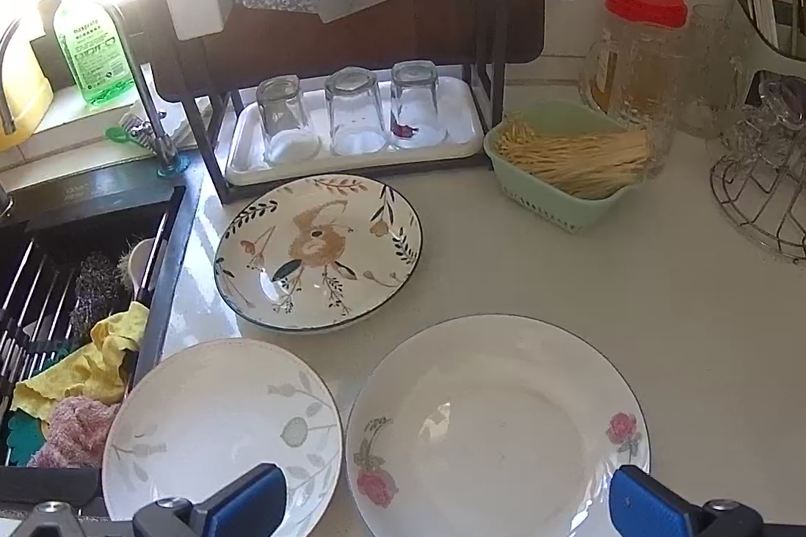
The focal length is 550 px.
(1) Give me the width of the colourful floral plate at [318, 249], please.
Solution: Roughly 7.4 inches.
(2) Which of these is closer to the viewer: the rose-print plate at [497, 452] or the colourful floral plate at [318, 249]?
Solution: The rose-print plate.
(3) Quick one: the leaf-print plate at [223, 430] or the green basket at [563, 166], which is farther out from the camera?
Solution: The green basket.
